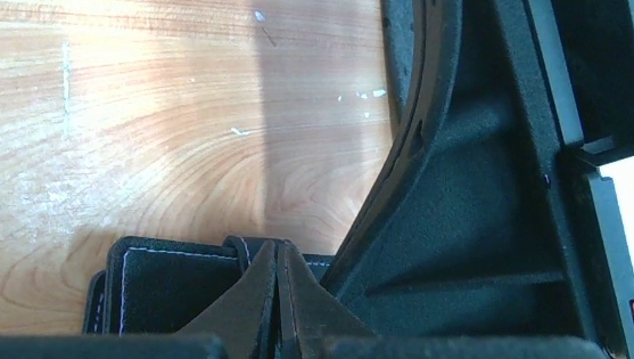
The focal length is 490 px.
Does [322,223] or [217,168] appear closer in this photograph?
[217,168]

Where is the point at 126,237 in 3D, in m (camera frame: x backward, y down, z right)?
(-0.118, 0.014, -0.047)

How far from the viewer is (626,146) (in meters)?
0.099

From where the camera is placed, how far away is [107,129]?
0.126 meters

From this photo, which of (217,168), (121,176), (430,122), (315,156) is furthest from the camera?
(315,156)

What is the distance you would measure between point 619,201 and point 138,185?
0.113 metres

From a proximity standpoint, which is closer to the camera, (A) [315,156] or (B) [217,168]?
(B) [217,168]

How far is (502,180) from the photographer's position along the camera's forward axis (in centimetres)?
11.9

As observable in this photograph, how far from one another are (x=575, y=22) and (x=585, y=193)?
0.109 ft

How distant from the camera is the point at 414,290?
0.126 meters

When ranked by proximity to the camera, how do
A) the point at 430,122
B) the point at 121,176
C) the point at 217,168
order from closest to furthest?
the point at 430,122 < the point at 121,176 < the point at 217,168

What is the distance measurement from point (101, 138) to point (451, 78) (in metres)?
0.087

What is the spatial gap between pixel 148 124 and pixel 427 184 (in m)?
0.077

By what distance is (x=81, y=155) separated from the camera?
0.398 feet

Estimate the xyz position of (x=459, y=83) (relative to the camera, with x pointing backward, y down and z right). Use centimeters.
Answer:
(-10.9, -2.1, 3.0)

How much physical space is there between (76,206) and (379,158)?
13.1 centimetres

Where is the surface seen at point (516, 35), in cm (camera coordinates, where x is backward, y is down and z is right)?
(-9.8, -2.8, 3.8)

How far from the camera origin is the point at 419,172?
0.374ft

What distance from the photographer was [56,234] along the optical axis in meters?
0.117

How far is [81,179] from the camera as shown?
0.121 meters

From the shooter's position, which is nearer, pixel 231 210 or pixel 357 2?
pixel 231 210

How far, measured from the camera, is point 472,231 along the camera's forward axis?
123 mm

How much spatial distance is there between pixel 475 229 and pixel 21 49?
0.117 metres
